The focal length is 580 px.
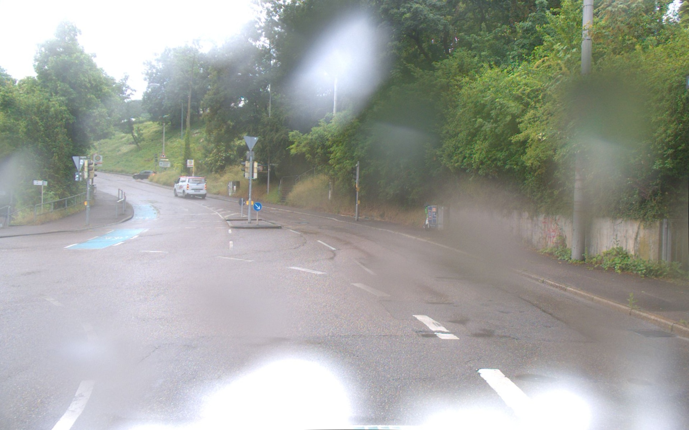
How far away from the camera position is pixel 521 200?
787 inches

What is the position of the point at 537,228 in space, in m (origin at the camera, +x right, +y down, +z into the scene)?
(5.99, 0.52, 18.57)

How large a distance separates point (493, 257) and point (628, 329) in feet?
26.0

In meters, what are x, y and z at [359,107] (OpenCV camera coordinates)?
(0.55, -6.01, 35.13)

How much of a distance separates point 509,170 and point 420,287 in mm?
10349

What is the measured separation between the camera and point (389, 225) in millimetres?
30352

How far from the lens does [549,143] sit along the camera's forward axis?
53.7 feet

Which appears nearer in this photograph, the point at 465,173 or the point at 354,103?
the point at 465,173

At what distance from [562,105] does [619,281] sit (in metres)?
6.21

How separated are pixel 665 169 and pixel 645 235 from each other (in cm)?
153

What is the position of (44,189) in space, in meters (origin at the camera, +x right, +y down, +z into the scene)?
(-15.96, -1.10, 30.24)

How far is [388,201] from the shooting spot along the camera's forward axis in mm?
35510

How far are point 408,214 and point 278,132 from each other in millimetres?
22529

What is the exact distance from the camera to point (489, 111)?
19582mm

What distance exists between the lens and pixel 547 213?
1767cm

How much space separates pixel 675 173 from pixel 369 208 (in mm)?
24751

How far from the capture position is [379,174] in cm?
3559

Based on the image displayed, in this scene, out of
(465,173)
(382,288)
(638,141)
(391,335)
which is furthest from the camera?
(465,173)

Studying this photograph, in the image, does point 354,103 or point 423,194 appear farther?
point 354,103

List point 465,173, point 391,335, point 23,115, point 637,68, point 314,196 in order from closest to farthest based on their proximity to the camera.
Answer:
point 391,335 < point 637,68 < point 465,173 < point 23,115 < point 314,196

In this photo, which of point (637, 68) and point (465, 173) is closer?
point (637, 68)

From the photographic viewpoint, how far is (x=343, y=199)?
4060 centimetres

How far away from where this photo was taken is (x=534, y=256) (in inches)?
640
